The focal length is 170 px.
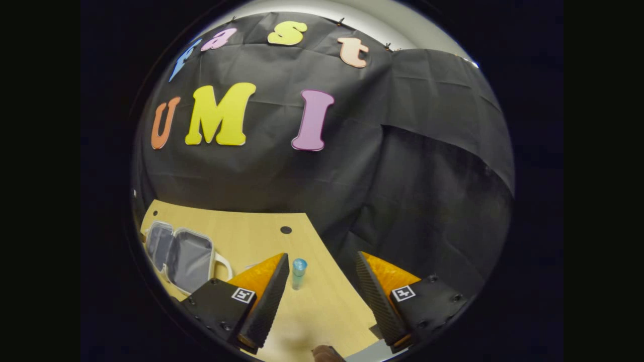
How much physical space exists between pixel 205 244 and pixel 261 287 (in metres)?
0.510

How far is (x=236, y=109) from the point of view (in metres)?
0.543

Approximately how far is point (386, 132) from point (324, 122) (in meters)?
0.376

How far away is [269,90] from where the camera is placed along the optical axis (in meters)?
0.551

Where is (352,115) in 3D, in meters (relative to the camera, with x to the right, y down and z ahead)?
(0.165, -0.470, 0.746)

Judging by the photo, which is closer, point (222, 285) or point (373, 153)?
point (222, 285)

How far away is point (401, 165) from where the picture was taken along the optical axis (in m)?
0.779

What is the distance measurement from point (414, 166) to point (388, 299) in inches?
31.69

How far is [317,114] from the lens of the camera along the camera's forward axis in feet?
2.210

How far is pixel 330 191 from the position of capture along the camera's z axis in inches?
35.74

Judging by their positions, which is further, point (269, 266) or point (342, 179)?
point (342, 179)

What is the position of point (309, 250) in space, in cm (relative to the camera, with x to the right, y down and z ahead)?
(-4.8, 25.8, 65.5)

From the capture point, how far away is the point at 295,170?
0.777 metres

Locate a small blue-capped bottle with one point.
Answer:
[298,273]

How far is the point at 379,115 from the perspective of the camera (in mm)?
799

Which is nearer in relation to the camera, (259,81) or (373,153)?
(259,81)

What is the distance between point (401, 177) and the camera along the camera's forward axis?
0.783 metres

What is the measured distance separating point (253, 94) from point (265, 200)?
1.874 ft
